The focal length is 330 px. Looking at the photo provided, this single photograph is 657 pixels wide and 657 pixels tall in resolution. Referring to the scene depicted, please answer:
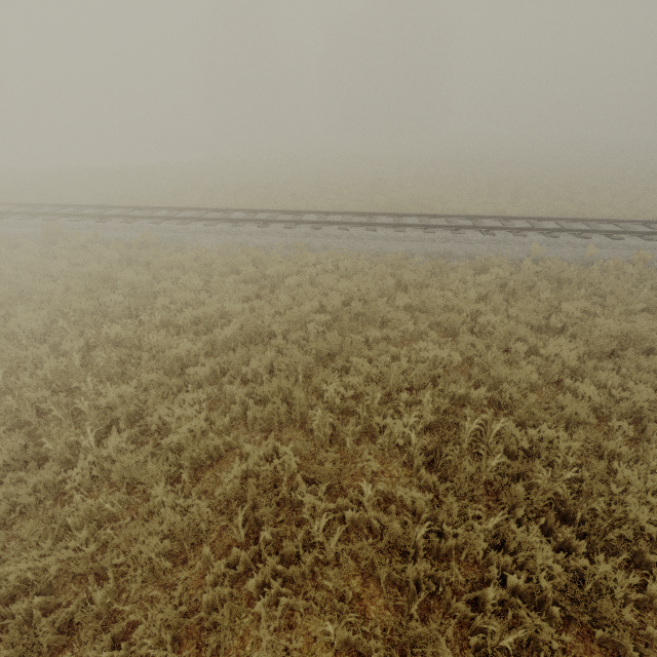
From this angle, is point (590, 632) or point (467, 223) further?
point (467, 223)

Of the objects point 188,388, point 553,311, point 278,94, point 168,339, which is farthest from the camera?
point 278,94

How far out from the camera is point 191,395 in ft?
18.7

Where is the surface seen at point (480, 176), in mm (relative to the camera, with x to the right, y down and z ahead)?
(10913, -10913, 23516)

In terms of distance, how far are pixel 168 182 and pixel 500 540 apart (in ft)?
87.8

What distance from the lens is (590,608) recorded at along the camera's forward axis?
340cm

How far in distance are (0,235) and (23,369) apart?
10.9m

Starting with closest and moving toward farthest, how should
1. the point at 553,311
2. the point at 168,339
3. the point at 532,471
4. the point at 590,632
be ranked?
the point at 590,632 → the point at 532,471 → the point at 168,339 → the point at 553,311

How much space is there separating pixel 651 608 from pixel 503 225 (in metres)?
12.4

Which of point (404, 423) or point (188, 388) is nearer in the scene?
point (404, 423)

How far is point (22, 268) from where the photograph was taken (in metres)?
10.8

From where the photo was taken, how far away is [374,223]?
12.8m

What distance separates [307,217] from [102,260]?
8022 mm

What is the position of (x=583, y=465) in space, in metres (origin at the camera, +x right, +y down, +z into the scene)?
(3.73, 2.00, 4.80)

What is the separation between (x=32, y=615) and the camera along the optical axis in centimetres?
347

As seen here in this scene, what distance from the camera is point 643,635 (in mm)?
3355

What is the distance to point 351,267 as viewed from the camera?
33.2 feet

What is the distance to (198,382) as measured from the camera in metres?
6.41

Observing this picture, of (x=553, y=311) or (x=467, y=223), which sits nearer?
(x=553, y=311)

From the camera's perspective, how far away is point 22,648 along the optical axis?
3041mm

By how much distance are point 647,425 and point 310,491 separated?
5.64 m

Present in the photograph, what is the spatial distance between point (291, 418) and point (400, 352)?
9.09ft
